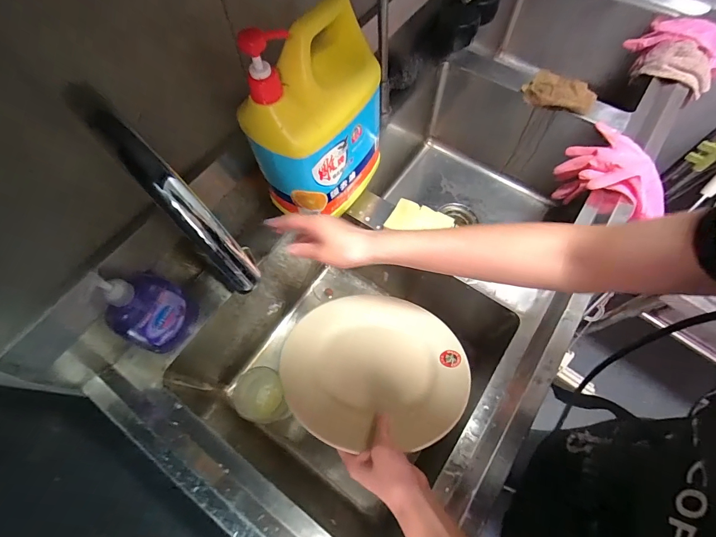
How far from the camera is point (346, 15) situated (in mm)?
450

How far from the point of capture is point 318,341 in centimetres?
53.0

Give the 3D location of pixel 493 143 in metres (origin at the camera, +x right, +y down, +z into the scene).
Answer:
(0.353, -0.325, 0.930)

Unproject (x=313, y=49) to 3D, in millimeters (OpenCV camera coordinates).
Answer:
(-55, -273, 445)

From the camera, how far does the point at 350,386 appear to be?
48.4 centimetres

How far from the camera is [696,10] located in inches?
35.39

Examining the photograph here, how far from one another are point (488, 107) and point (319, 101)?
566 millimetres

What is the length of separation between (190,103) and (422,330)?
0.45 metres

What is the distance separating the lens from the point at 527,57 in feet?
4.15

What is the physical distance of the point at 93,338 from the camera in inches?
22.07

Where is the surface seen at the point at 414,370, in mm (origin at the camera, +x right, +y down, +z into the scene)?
(81, 145, 508)

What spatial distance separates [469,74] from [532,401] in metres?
0.71

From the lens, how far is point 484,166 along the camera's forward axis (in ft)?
3.26

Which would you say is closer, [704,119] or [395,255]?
[395,255]

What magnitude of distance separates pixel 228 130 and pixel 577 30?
3.988 ft

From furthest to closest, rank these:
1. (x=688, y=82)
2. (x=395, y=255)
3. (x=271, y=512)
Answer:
(x=688, y=82), (x=271, y=512), (x=395, y=255)

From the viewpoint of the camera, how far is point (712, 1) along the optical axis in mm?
884

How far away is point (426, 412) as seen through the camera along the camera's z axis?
45.4 cm

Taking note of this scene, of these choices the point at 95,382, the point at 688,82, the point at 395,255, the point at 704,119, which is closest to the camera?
the point at 395,255

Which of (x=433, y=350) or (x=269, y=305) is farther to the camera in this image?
(x=269, y=305)

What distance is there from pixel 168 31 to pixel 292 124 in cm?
16.4

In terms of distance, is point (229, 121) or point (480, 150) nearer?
point (229, 121)

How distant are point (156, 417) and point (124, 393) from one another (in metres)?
0.07
